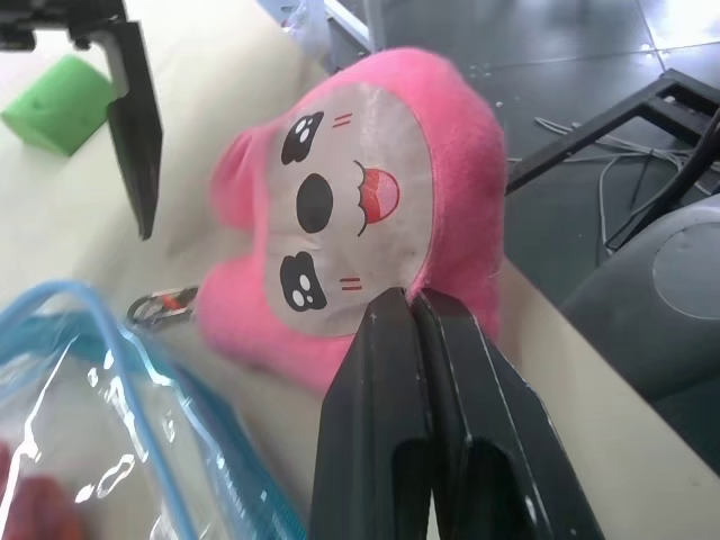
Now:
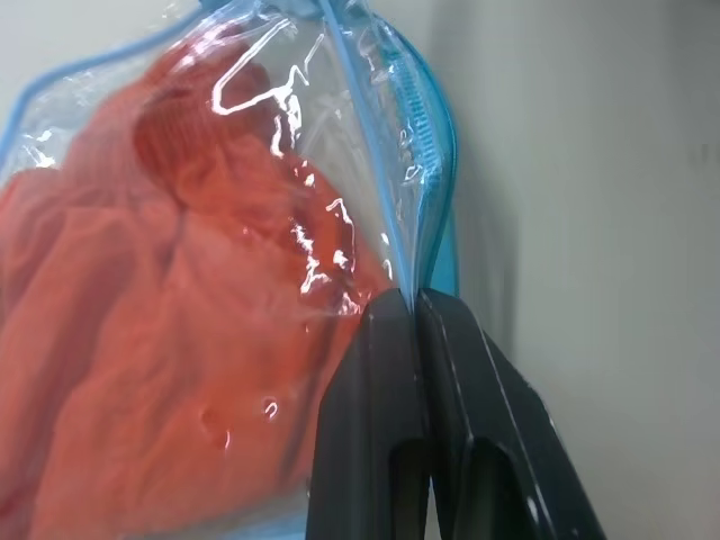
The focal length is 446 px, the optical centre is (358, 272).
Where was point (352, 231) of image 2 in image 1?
out of view
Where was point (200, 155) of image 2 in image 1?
out of view
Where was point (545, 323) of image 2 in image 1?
out of view
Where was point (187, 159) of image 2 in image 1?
out of view
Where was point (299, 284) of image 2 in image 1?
out of view
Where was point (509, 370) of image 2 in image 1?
on the gripper
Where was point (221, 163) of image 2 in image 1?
out of view
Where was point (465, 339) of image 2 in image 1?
on the gripper
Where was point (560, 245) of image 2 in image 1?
out of view
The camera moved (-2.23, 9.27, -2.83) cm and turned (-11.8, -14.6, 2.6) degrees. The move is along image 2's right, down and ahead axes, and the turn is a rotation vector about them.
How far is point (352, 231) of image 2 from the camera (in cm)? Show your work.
Same point in image 1: out of view, so can't triangulate
Estimated depth: about 12.9 cm
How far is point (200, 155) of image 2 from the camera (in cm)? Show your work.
Same point in image 1: out of view, so can't triangulate
Estimated depth: about 16.7 cm
